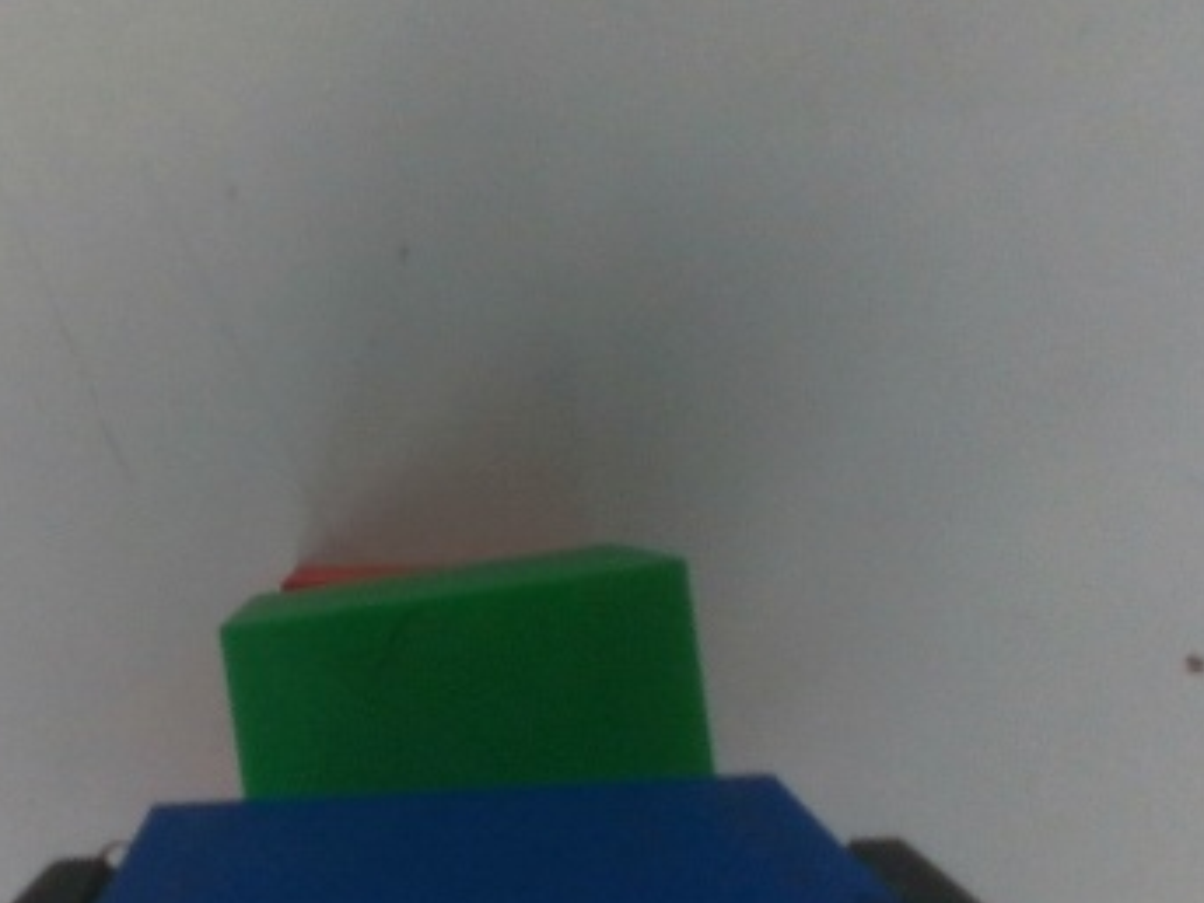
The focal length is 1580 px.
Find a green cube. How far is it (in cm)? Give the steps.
Position in the image: (488, 673)
Endpoints: (227, 683), (699, 658)
Apparent span = sqrt((699 - 227)**2 + (683 - 658)**2) = 473 px
Real span ~ 5.1 cm
Distance = focal length * real span / apparent span = 1580 * 5.1 / 473 = 17.0 cm
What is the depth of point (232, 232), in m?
0.26
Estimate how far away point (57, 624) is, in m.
0.26
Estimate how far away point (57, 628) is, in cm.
26.2
